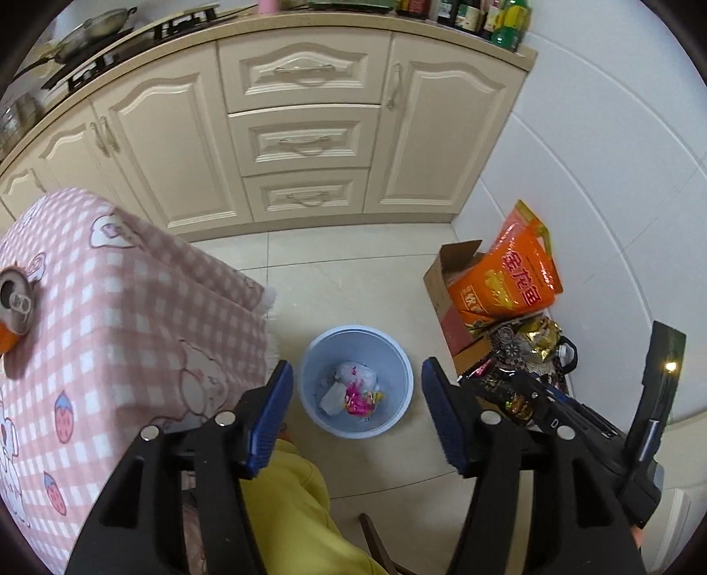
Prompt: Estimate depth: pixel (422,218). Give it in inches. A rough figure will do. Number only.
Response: 42

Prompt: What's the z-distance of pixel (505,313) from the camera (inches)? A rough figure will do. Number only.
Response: 28

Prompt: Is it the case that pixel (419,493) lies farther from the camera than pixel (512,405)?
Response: Yes.

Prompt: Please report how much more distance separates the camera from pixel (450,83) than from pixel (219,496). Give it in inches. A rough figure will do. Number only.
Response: 19

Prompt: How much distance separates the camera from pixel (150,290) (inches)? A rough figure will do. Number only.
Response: 6

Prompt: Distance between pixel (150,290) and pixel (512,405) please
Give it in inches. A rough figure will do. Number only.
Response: 12

